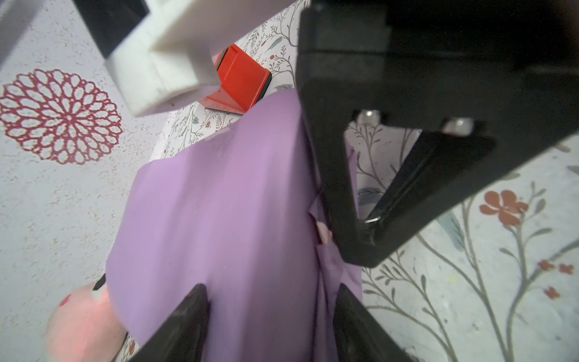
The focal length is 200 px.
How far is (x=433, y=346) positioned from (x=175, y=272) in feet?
0.444

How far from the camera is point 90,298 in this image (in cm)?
26.1

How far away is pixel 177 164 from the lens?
0.161m

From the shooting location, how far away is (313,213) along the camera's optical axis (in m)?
0.083

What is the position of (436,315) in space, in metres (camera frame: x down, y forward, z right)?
(0.062, 0.098, 0.080)

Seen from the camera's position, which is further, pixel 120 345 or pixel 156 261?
pixel 120 345

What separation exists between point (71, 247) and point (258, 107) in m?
0.509

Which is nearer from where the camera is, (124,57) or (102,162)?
(124,57)

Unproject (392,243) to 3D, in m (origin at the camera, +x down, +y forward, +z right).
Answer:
(0.024, 0.080, 0.048)

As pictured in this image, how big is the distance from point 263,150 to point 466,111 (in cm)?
6.6

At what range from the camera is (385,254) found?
0.084 meters

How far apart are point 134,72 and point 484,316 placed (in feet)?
0.546

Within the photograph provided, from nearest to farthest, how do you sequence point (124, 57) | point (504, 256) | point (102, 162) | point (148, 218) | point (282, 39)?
point (124, 57) < point (504, 256) < point (148, 218) < point (282, 39) < point (102, 162)

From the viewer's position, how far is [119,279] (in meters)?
0.161

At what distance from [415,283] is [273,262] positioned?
0.281 feet

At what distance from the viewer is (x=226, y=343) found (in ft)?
0.251

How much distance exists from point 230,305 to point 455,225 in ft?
0.381

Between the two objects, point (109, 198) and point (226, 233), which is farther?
point (109, 198)

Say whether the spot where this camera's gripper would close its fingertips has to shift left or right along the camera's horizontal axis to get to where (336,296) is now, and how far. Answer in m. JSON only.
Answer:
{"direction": "right", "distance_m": 0.027}

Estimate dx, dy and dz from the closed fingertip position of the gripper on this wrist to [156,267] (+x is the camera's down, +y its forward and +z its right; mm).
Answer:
(2, 36, -73)

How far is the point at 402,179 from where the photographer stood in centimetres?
8.1

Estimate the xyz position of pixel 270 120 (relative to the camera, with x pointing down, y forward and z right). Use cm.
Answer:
(-2.6, 9.5, -0.1)

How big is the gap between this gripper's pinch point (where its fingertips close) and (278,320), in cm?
2.4

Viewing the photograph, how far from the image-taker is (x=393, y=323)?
0.107m

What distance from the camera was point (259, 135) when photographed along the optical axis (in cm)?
9.7

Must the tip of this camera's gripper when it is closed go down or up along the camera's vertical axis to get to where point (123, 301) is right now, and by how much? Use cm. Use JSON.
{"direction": "down", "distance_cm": 3.3}

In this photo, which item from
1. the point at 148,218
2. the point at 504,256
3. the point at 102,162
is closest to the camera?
the point at 504,256
